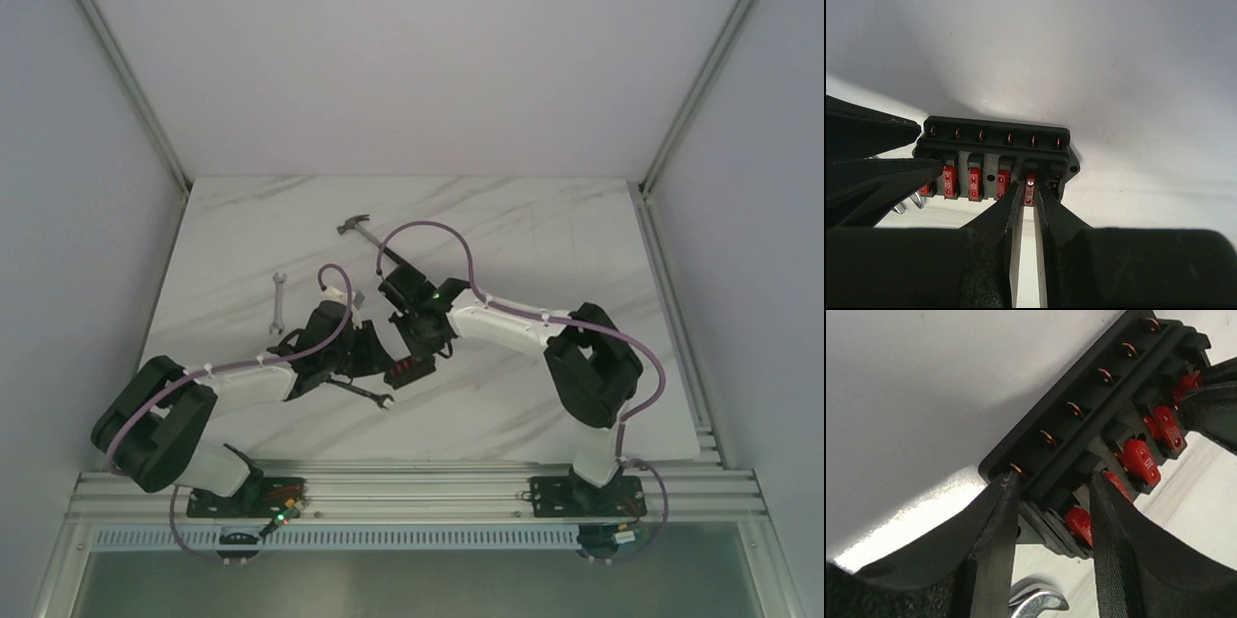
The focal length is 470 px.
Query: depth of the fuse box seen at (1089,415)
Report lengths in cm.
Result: 15.7 cm.
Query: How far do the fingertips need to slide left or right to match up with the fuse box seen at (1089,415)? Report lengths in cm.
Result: Right: 1.8 cm.
